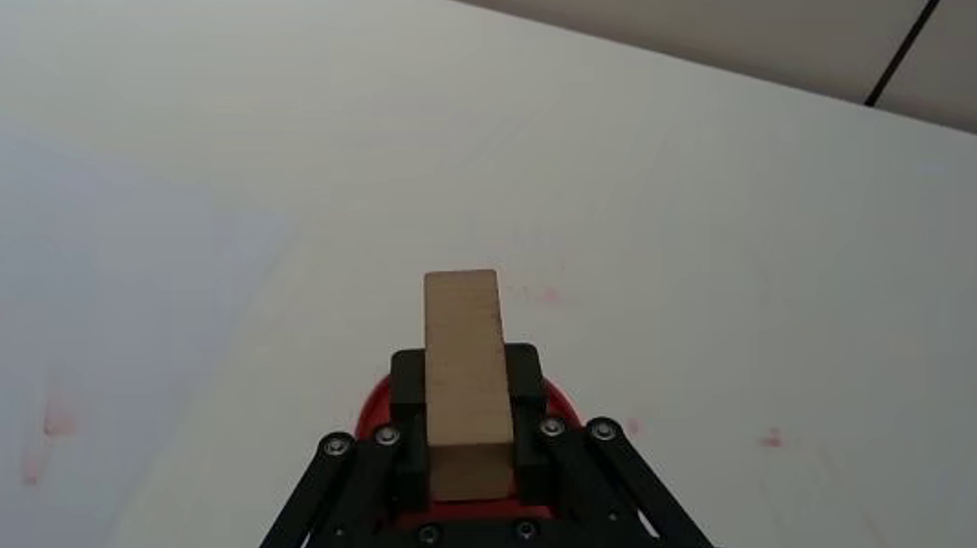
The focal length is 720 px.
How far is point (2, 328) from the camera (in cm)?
22.5
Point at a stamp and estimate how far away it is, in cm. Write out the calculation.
Position in the image: (466, 369)
Edge pixels: (459, 272), (474, 498)
Size in pixels = sqrt((474 - 459)^2 + (498 - 272)^2) = 226 px
True size: about 5.1 cm
Depth = focal length * true size / size in pixels = 720 * 5.1 / 226 = 16.2 cm
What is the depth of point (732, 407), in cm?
24.2
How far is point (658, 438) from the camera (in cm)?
22.9
